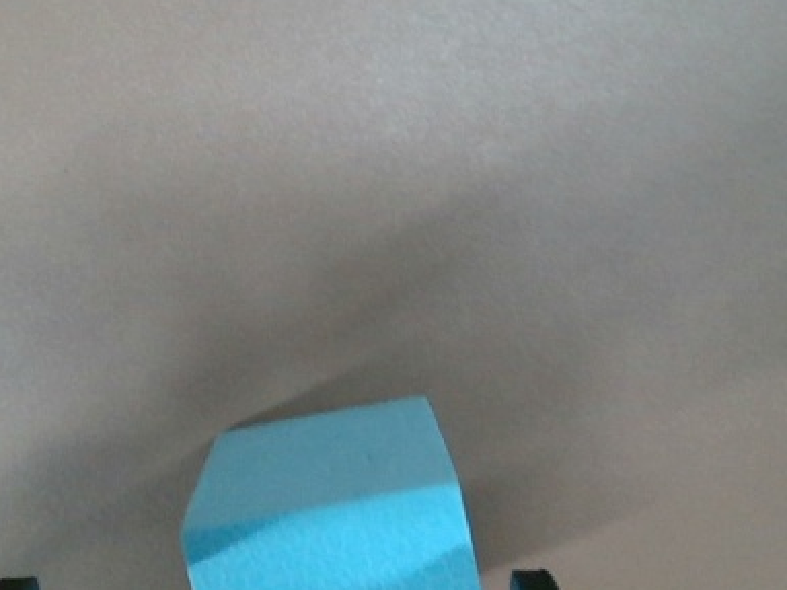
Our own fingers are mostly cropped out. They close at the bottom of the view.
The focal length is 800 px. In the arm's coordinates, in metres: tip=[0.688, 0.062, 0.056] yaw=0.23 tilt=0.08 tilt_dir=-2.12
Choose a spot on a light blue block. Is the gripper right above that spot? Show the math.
Light blue block: pixel (323, 535)
Going straight down, the gripper lands at: (279, 579)
Offset right in the image ≈ 0.009 m
Offset up in the image ≈ 0.009 m
Image right, in the arm's axes = (cos(yaw), sin(yaw)) = (cos(0.23), sin(0.23)) = (0.974, 0.228)
Image up, in the arm's axes = (-sin(yaw), cos(yaw)) = (-0.228, 0.974)
Move = offset right × image right + offset up × image up = 0.009 × (0.974, 0.228) + 0.009 × (-0.228, 0.974) = (0.007, 0.011) m
Target = tip + move = (0.688, 0.062) + (0.007, 0.011) = (0.695, 0.073) m
Distance to move = √(0.007² + 0.011²) = 0.013 m
Lined up (within 0.02 m)? 0.013 < 0.02, so yes
